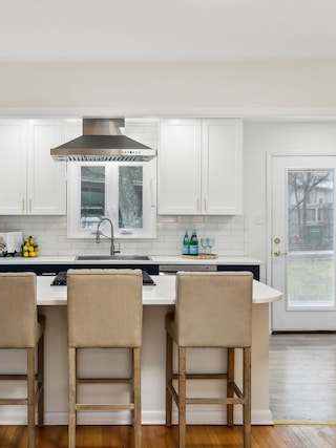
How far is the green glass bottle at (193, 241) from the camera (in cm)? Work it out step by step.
Opposite edges: (194, 230), (194, 255)
True span ~ 26.4 cm
Span in pixels = 255 - 230 = 25 px
Focal length ~ 520 px
Distance from the camera = focal length * true span / span in pixels = 520 * 26.4 / 25 = 549.1 cm
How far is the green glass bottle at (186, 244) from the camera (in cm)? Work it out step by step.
Opposite edges: (186, 231), (185, 254)
True span ~ 25.1 cm
Span in pixels = sqrt((186 - 185)**2 + (254 - 231)**2) = 23 px
Distance from the camera = focal length * true span / span in pixels = 520 * 25.1 / 23 = 567.5 cm
